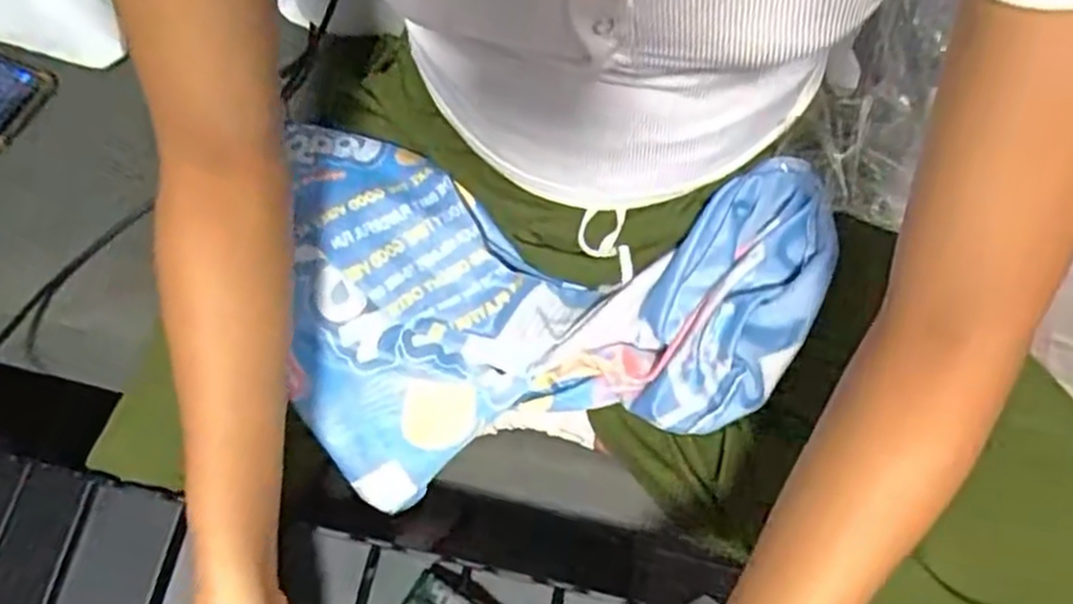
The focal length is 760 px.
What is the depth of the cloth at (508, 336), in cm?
53.4
